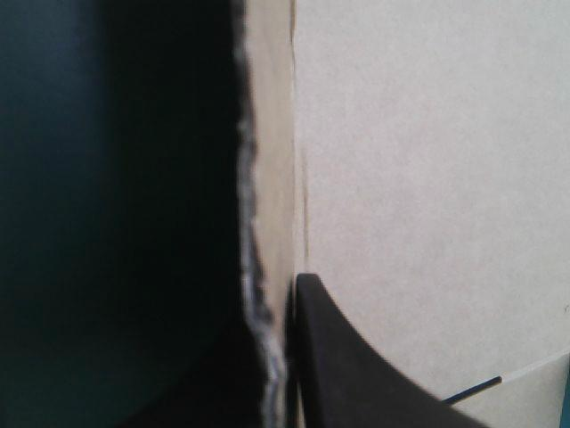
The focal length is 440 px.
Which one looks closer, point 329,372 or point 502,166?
point 329,372

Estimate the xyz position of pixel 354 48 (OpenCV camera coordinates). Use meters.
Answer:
(0.025, -0.049, 0.151)

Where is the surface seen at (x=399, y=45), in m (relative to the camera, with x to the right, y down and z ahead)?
(0.042, -0.053, 0.159)

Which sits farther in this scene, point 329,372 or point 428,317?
point 428,317

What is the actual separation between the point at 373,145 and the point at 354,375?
10.5cm

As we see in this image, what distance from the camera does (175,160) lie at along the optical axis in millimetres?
126

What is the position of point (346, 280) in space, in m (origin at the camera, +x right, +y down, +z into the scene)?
(0.025, 0.034, 0.169)

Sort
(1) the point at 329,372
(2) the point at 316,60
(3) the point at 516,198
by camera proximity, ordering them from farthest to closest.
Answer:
1. (3) the point at 516,198
2. (2) the point at 316,60
3. (1) the point at 329,372

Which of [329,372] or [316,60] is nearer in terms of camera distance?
[329,372]

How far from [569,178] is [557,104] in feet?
0.126

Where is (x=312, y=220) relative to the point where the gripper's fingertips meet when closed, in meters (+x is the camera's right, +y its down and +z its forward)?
(0.009, -0.021, 0.037)

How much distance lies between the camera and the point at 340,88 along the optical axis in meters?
0.152

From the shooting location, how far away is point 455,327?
0.656ft

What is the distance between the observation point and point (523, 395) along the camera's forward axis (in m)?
0.231

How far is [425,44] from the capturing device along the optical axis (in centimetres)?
16.4

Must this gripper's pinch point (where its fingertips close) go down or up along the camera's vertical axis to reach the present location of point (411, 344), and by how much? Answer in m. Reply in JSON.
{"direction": "down", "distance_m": 0.034}

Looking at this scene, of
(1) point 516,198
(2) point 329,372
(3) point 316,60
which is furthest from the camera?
(1) point 516,198

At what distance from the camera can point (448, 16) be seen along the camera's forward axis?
0.166 metres

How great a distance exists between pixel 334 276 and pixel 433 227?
0.161 feet

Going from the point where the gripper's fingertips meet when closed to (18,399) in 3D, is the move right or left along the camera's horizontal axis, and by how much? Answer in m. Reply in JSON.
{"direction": "left", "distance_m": 0.075}

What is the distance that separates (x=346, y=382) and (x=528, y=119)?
0.562 ft

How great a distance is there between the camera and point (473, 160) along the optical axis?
0.609ft

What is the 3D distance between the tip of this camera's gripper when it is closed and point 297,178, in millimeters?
48

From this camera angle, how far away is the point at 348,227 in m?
0.165

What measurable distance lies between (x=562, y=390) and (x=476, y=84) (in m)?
0.185

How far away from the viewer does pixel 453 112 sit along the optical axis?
17.6 centimetres
